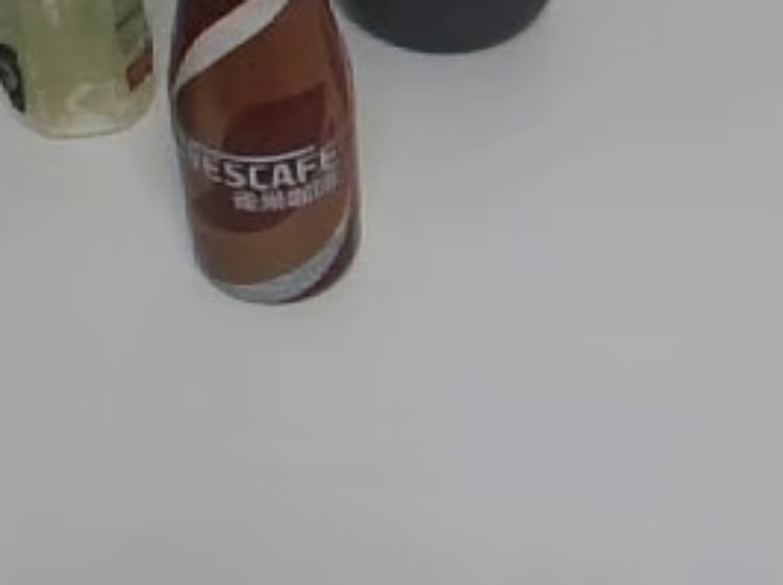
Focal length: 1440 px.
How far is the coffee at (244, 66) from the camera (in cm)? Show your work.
Actual span ~ 5.3 cm
Opposite edges: (168, 75), (349, 55)
Span in pixels = sqrt((349 - 168)**2 + (75 - 55)**2) = 182 px
Distance = focal length * actual span / span in pixels = 1440 * 5.3 / 182 = 41.9 cm
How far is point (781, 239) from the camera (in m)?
0.487
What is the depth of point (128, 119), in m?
0.522
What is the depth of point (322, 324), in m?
0.465
